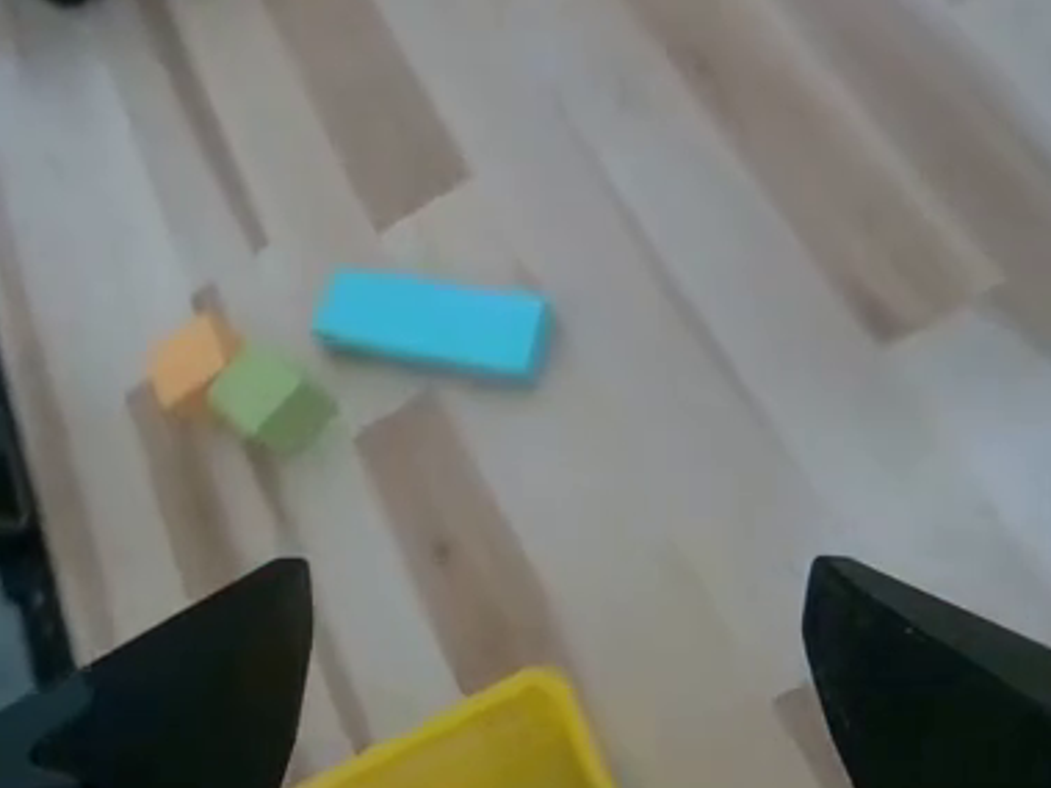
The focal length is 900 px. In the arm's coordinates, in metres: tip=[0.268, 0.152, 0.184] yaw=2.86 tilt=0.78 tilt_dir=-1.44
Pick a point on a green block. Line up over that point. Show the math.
Green block: pixel (266, 399)
Spot straight below the gripper: (744, 701)
Offset right in the picture: about -0.156 m
Offset up in the picture: about 0.107 m
Picture right, in the arm's axes = (cos(yaw), sin(yaw)) = (cos(2.86), sin(2.86)) = (-0.961, 0.278)
Picture up, in the arm's axes = (-sin(yaw), cos(yaw)) = (-0.278, -0.961)
Move = offset right * picture right + offset up * picture up = -0.156 * (-0.961, 0.278) + 0.107 * (-0.278, -0.961) = (0.120, -0.146) m
New position = tip + move = (0.268, 0.152) + (0.120, -0.146) = (0.388, 0.006) m
Distance to move = sqrt(0.120^2 + (-0.146)^2) = 0.189 m
Lined up to begin with (within 0.02 m)? 0.189 >= 0.02, so no
